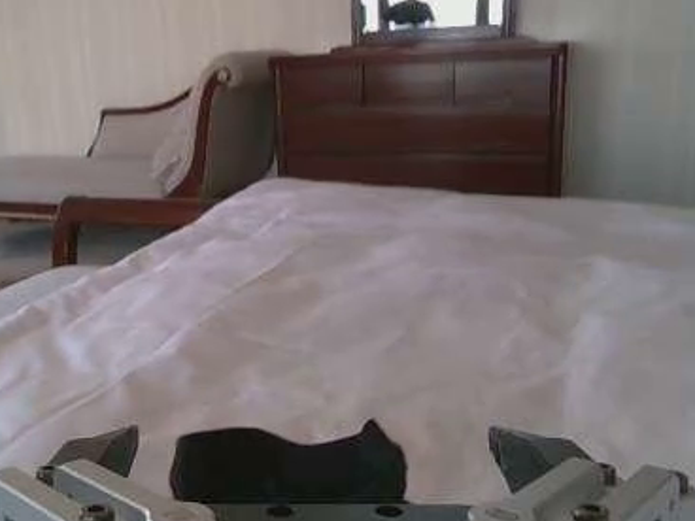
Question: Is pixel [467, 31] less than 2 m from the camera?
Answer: No

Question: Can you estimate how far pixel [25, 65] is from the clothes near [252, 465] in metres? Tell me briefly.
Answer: 4.10 m or so.

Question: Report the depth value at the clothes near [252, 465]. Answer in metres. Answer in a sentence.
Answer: The depth is 0.42 m.

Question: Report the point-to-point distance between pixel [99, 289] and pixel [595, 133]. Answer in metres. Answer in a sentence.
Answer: That's roughly 2.67 m.

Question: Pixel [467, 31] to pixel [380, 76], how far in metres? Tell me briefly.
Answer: Best guess: 0.54 m.

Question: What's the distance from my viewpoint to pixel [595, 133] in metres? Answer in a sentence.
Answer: Its depth is about 3.19 m.

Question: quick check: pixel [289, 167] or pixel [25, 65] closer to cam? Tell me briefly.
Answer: Closer: pixel [289, 167]

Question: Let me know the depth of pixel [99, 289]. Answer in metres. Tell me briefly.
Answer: Roughly 0.98 m.

